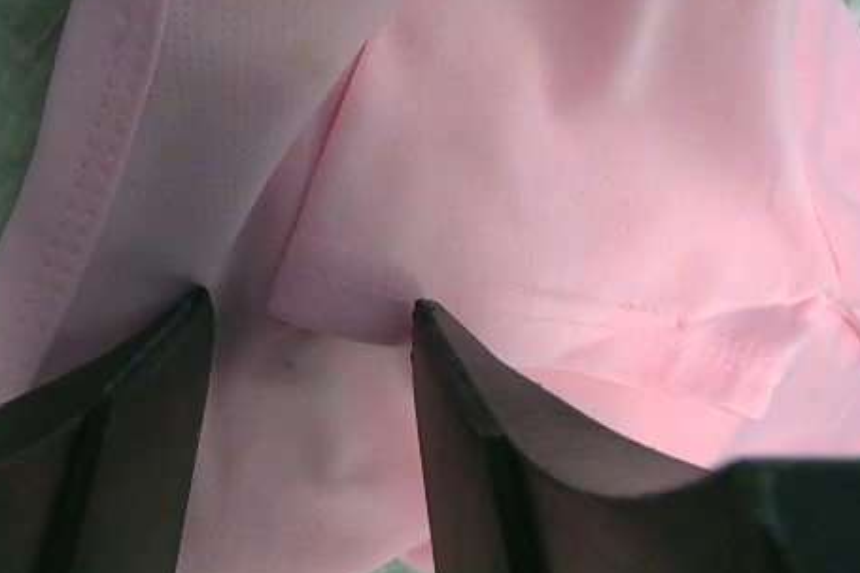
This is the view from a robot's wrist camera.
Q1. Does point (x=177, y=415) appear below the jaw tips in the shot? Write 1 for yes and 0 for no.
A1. 1

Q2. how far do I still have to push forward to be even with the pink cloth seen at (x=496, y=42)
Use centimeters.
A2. approx. 4.2 centimeters

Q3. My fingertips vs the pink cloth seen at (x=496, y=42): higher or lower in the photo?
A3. lower

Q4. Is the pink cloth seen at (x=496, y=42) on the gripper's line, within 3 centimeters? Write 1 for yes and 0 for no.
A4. 0

